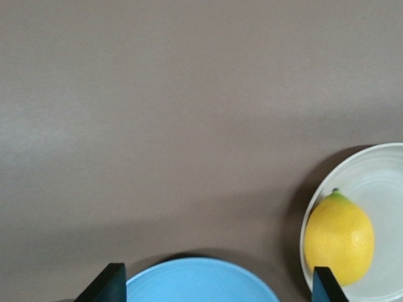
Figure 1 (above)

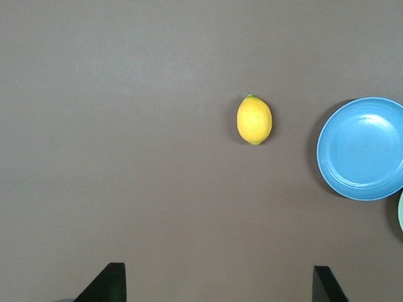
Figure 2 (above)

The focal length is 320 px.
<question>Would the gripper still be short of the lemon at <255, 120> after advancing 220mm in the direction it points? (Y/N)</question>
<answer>Y</answer>
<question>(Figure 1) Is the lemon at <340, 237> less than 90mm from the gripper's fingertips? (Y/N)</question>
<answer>N</answer>
